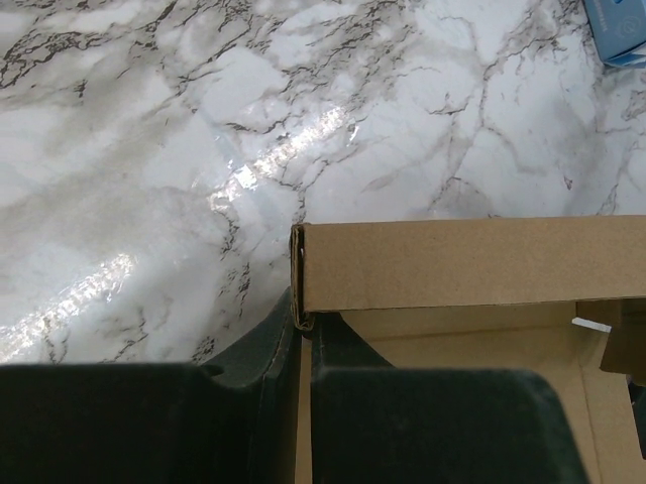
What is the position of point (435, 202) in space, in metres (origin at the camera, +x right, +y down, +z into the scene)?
(0.060, -0.024, 0.216)

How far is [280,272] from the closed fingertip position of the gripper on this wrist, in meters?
0.036

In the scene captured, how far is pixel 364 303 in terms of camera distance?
3.72 inches

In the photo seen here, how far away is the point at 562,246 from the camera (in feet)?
0.321

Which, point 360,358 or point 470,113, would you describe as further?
point 470,113

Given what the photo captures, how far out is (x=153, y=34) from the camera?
17.1 cm

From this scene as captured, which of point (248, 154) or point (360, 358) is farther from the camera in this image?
point (248, 154)

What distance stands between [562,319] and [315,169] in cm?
13.7

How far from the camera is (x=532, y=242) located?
0.098 meters

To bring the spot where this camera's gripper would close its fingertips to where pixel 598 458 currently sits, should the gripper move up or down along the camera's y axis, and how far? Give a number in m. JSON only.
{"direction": "down", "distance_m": 0.076}

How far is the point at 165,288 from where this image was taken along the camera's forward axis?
0.164m

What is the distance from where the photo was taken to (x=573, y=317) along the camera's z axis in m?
0.188

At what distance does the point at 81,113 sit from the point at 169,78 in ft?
0.127

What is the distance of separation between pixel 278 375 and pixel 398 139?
0.169 metres

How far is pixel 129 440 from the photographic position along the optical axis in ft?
0.097

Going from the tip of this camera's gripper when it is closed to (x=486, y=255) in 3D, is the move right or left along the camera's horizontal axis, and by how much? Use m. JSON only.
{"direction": "right", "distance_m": 0.046}

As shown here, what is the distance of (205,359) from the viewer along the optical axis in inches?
6.56

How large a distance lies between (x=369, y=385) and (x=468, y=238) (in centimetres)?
7.5

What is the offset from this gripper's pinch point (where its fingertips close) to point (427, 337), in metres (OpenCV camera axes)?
(0.051, 0.021, 0.025)

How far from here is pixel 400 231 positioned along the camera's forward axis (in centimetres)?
10.0

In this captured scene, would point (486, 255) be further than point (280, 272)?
No

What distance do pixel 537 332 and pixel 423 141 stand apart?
113 millimetres

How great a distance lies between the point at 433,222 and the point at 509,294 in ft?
0.082

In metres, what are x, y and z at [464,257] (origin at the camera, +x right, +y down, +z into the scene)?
(0.034, 0.003, 0.097)

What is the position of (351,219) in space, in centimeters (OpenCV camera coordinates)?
(1.3, -1.4, 19.7)

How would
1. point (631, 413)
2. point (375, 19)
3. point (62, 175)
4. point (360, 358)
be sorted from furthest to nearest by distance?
point (375, 19) → point (631, 413) → point (62, 175) → point (360, 358)

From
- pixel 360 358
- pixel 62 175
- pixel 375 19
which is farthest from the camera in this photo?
pixel 375 19
